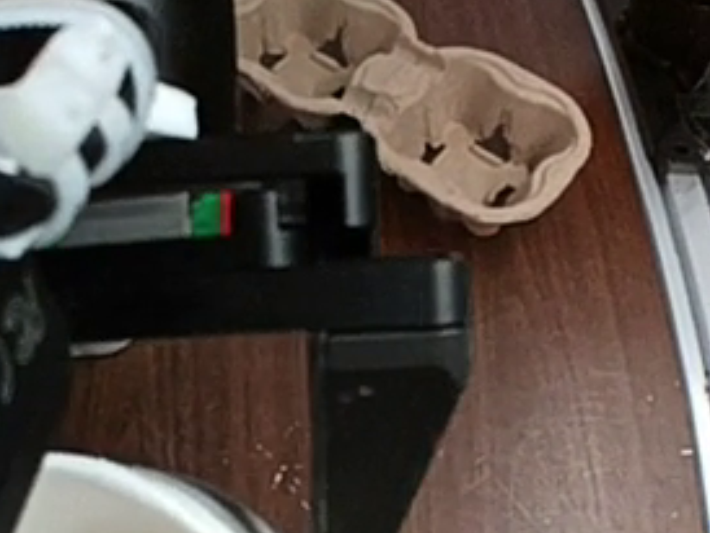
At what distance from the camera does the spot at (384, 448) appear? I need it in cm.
Around 12.1cm.
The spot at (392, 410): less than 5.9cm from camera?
No.
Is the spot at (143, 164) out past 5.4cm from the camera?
Yes.
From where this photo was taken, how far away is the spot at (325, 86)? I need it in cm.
Around 50.4cm.
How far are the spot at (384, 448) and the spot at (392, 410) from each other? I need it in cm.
Around 0.7cm.
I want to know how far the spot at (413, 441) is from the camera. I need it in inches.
Around 4.8in.
